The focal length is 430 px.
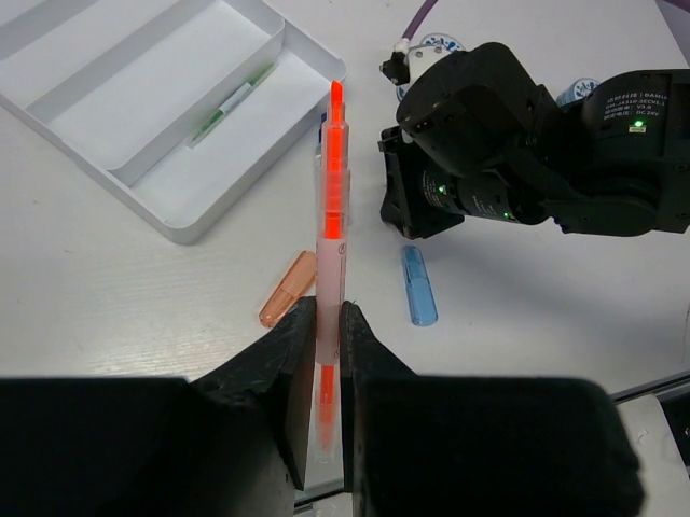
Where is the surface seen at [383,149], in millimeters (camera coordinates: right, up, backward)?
(31, 93, -347)

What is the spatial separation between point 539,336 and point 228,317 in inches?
13.24

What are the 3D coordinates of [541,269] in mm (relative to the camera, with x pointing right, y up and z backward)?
(232, -9, -498)

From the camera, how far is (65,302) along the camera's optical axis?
36.5cm

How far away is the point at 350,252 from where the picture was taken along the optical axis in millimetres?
445

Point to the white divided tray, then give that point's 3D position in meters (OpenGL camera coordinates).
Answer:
[242,151], at (-0.109, 0.117, -0.446)

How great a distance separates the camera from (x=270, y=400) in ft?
0.198

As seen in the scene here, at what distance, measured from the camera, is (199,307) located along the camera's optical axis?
1.285 feet

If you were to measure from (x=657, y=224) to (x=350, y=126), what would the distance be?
0.339 m

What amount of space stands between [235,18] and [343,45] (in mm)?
133

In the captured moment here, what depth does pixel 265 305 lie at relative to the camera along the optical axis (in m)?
0.401

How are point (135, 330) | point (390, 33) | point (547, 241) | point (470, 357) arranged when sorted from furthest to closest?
point (390, 33) → point (547, 241) → point (470, 357) → point (135, 330)

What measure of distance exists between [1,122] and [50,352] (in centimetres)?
22.8

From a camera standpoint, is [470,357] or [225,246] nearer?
[225,246]

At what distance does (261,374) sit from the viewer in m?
0.081

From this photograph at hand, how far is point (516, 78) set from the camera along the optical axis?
0.235 meters

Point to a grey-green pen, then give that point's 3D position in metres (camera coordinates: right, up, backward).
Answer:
(232, 102), at (-0.121, 0.172, -0.454)

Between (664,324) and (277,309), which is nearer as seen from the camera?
(277,309)

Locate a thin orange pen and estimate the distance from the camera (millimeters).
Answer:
(333, 205), 130 millimeters

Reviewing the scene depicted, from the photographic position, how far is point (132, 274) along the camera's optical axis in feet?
1.266
